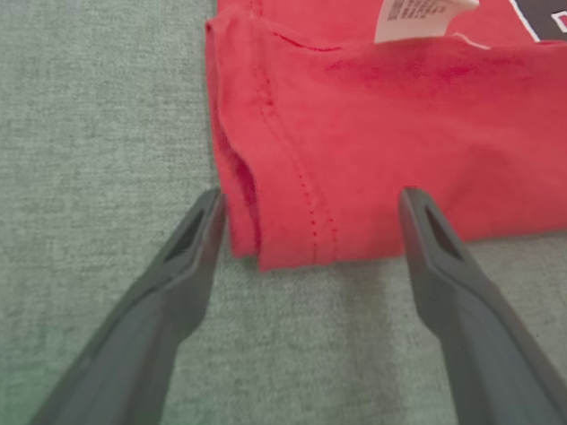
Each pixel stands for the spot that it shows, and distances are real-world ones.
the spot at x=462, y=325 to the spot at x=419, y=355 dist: 4cm
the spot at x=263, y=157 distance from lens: 12cm
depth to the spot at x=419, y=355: 11cm
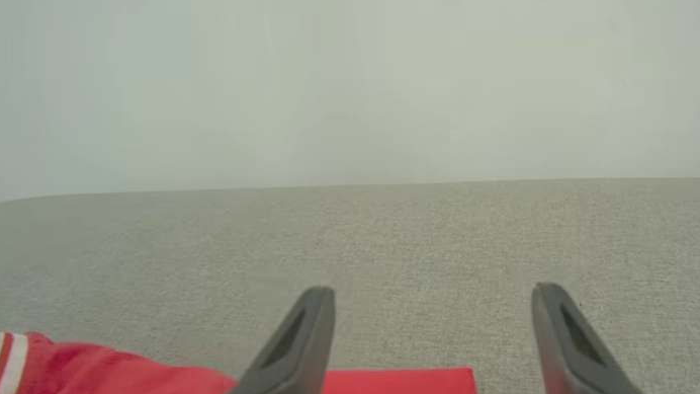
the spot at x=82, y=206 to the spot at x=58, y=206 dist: 4cm
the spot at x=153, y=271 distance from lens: 37cm
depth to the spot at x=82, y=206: 57cm
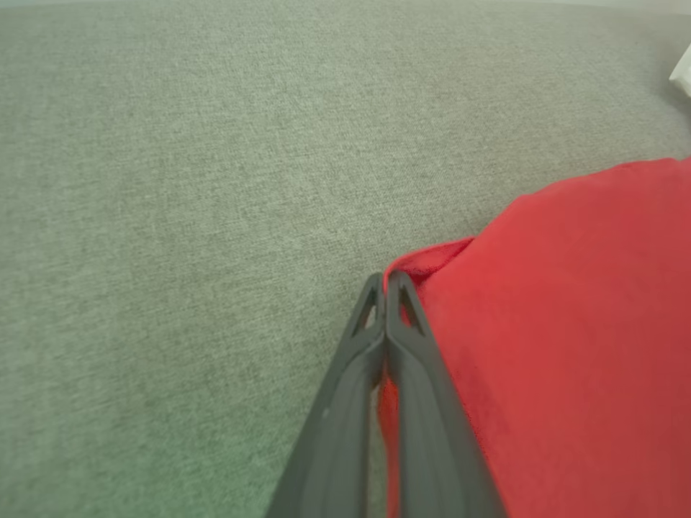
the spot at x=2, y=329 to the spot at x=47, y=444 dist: 4cm
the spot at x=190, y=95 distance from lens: 16cm
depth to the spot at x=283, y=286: 12cm
